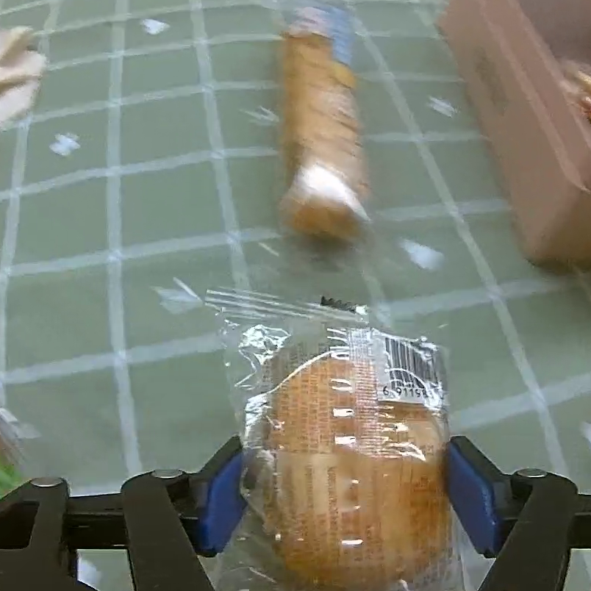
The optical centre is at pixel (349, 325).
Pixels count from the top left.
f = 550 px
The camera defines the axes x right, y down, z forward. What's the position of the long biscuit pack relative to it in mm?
(-10, -82, 224)
